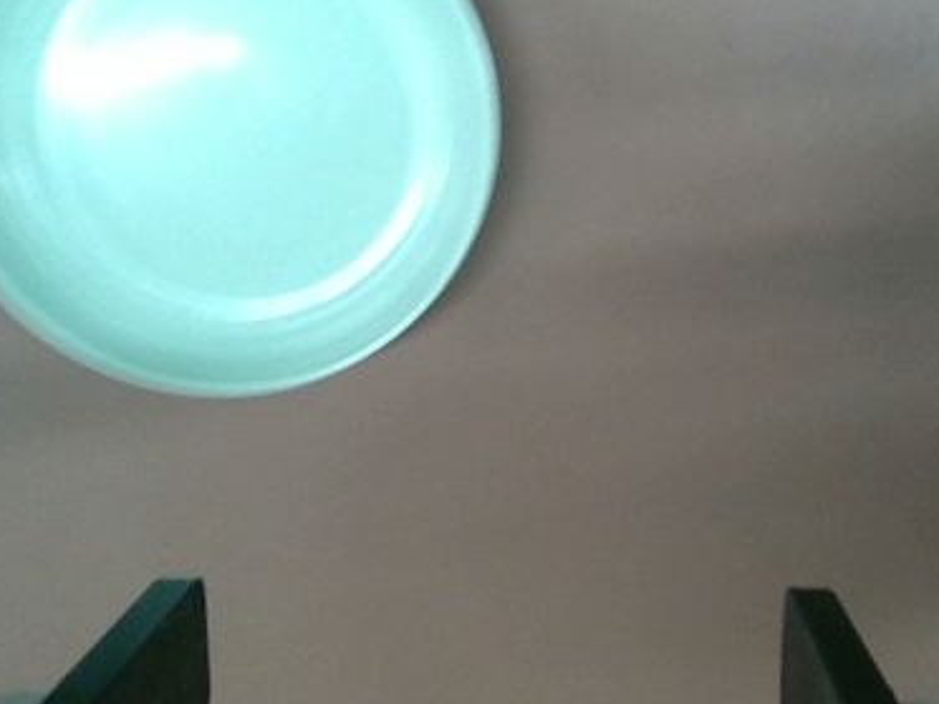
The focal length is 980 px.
In the pointing direction, the distance still to close between the jaws and the plate at pixel (x=208, y=109) is twenty-one centimetres.
The left/right displacement of the plate at pixel (x=208, y=109) relative to the tool tip is twelve centimetres to the left.
Viewed through the wrist-mounted camera, the plate at pixel (x=208, y=109) is displaced vertically from the gripper's boresight by ten centimetres up.
